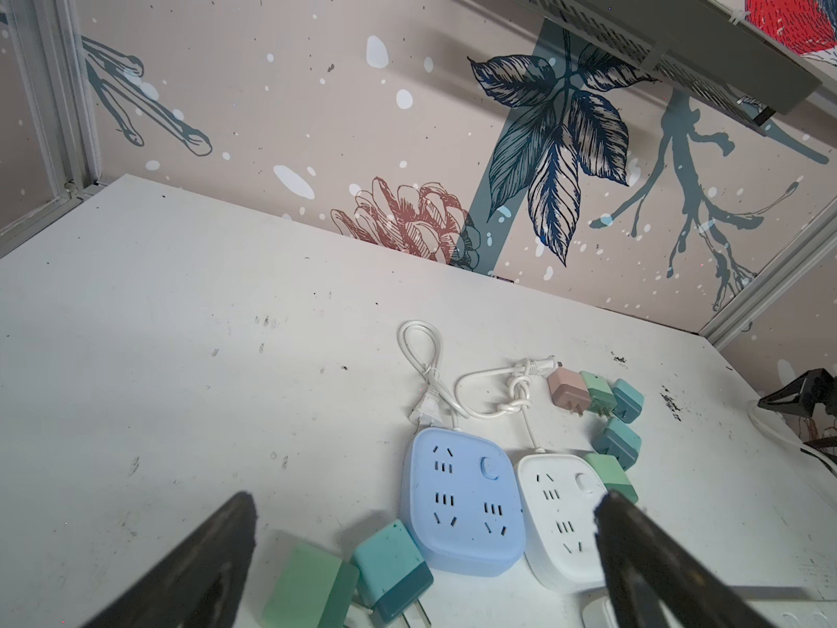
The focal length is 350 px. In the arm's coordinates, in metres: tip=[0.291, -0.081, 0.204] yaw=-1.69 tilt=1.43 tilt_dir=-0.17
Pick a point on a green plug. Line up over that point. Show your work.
Green plug: pixel (305, 587)
Where the gripper would land: below the image
Error right in the image ≈ -0.012 m
Error up in the image ≈ 0.034 m
Image right, in the arm's axes = (cos(yaw), sin(yaw)) = (cos(-1.69), sin(-1.69)) = (-0.119, -0.993)
Image up, in the arm's axes = (-sin(yaw), cos(yaw)) = (0.993, -0.119)
Move = error right × image right + error up × image up = -0.012 × (-0.119, -0.993) + 0.034 × (0.993, -0.119) = (0.035, 0.008) m
Goal = tip + move = (0.291, -0.081) + (0.035, 0.008) = (0.326, -0.073) m
Distance to move = √(0.035² + 0.008²) = 0.036 m
Lined up before moving (within 0.02 m)? 0.036 ≥ 0.02, so no
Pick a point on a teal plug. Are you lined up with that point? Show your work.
Teal plug: pixel (394, 571)
Where the gripper would land: below the image
Error right in the image ≈ 0.042 m
Error up in the image ≈ 0.047 m
Image right, in the arm's axes = (cos(yaw), sin(yaw)) = (cos(-1.69), sin(-1.69)) = (-0.119, -0.993)
Image up, in the arm's axes = (-sin(yaw), cos(yaw)) = (0.993, -0.119)
Move = error right × image right + error up × image up = 0.042 × (-0.119, -0.993) + 0.047 × (0.993, -0.119) = (0.042, -0.047) m
Goal = tip + move = (0.291, -0.081) + (0.042, -0.047) = (0.333, -0.128) m
Distance to move = √(0.042² + (-0.047)²) = 0.063 m
Lined up (within 0.02 m)? 0.063 ≥ 0.02, so no
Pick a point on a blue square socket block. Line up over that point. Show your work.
Blue square socket block: pixel (459, 500)
Where the gripper would land: below the image
Error right in the image ≈ 0.091 m
Error up in the image ≈ 0.097 m
Image right, in the arm's axes = (cos(yaw), sin(yaw)) = (cos(-1.69), sin(-1.69)) = (-0.119, -0.993)
Image up, in the arm's axes = (-sin(yaw), cos(yaw)) = (0.993, -0.119)
Move = error right × image right + error up × image up = 0.091 × (-0.119, -0.993) + 0.097 × (0.993, -0.119) = (0.085, -0.102) m
Goal = tip + move = (0.291, -0.081) + (0.085, -0.102) = (0.376, -0.183) m
Distance to move = √(0.085² + (-0.102)²) = 0.133 m
Lined up before moving (within 0.02 m)? 0.133 ≥ 0.02, so no
